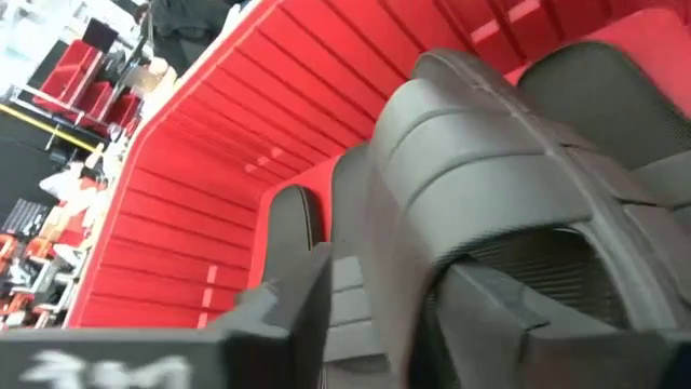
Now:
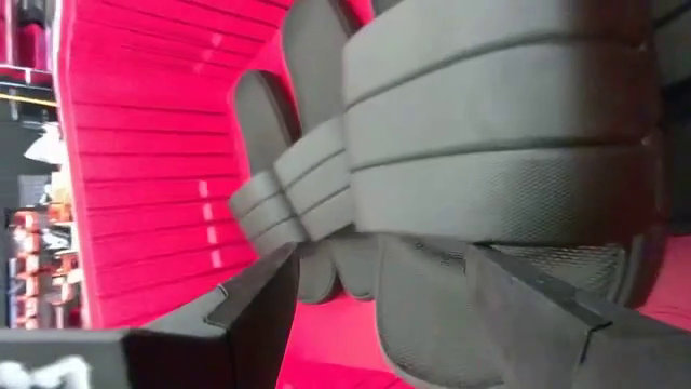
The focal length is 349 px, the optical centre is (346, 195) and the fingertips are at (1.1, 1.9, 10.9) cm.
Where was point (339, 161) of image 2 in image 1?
[357, 295]
